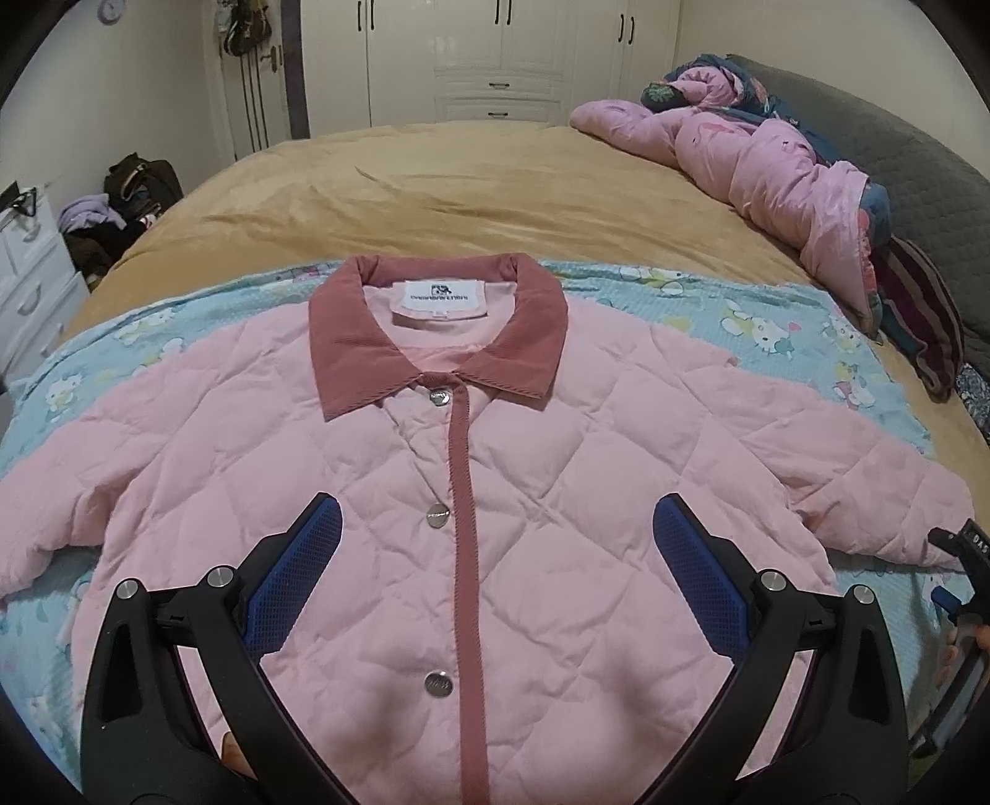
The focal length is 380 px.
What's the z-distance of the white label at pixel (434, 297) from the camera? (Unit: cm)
34.5 cm

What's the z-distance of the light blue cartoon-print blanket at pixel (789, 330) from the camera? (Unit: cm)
39.7 cm

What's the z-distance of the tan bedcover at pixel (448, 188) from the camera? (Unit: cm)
62.1 cm

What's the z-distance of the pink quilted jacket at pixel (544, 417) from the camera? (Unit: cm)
26.2 cm

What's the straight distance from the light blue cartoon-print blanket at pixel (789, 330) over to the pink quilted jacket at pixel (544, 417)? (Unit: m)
0.400 m

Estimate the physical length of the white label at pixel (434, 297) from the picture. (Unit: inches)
3.0 in

